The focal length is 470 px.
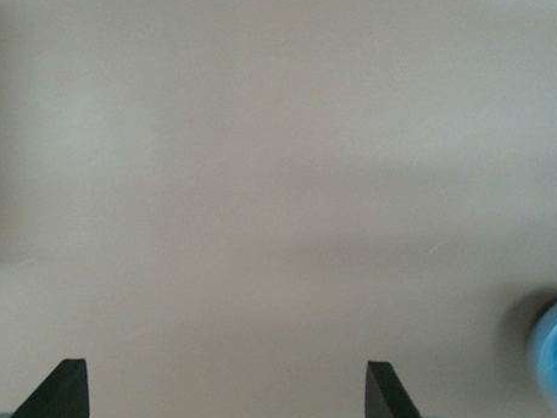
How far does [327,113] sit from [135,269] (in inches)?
10.38

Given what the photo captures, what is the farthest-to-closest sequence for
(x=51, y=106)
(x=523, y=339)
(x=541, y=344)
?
(x=523, y=339), (x=541, y=344), (x=51, y=106)

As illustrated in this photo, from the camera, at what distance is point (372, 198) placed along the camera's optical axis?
1.711ft

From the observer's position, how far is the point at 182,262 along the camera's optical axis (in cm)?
50.4

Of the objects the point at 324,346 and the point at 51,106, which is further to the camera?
the point at 324,346

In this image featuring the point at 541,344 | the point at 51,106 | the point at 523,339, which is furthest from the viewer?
the point at 523,339

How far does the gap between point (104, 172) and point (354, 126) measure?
0.27 meters

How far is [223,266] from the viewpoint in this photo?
0.51m

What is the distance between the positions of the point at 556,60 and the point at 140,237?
19.35 inches

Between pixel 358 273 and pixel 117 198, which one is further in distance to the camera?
pixel 358 273

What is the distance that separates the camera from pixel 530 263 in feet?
1.81

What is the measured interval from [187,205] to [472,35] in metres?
0.36

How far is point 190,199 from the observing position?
49.8 cm

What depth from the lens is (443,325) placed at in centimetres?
54.7

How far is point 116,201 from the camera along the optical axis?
1.606 feet

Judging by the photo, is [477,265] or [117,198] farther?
[477,265]

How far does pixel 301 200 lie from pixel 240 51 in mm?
168

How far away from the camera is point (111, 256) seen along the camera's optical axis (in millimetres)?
495

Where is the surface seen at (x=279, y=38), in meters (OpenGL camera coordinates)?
(0.001, 0.177, -0.492)

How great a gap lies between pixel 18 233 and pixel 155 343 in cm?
18.6

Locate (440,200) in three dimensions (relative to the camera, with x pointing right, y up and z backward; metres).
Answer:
(0.179, 0.009, -0.531)

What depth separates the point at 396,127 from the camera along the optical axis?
20.33 inches

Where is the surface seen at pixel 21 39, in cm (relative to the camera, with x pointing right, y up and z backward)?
(-25.9, 17.1, -46.2)
